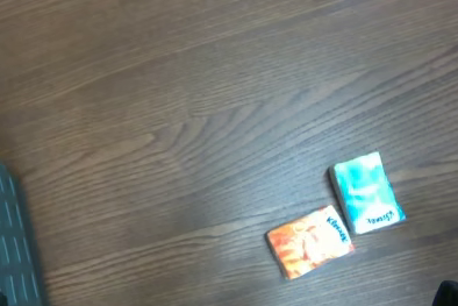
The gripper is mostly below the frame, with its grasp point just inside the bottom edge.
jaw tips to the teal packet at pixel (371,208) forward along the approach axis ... 9.8 in
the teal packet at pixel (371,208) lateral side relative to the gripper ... Right
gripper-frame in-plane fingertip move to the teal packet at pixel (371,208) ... Right: 6.5 in, then down: 5.0 in
